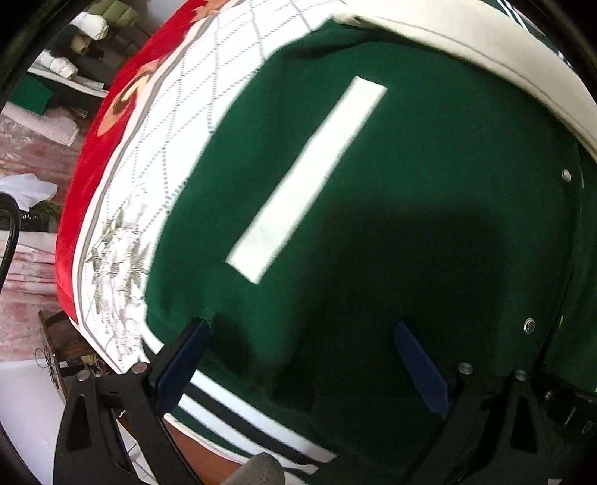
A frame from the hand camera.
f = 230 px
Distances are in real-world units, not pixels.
Q: dist pixel 231,197 to pixel 318,254?
A: Estimated: 65 millimeters.
Q: farther from camera: pixel 372,185 than pixel 231,197? (yes/no)
A: No
Q: Work out how far pixel 322,267 is from the camera's viewpoint.
A: The depth is 117 millimeters.
Q: Find the distance between pixel 318,254 and the camera.
A: The camera is 117 millimeters from pixel 318,254.
Q: Distance of pixel 306,396 relative to pixel 322,267?
A: They're about 73 millimeters apart.
Q: what is distance of pixel 305,434 to the camera
A: 116 millimeters.
Q: quick q: pixel 337,69 under 80 millimeters from the cam? (yes/no)
A: No
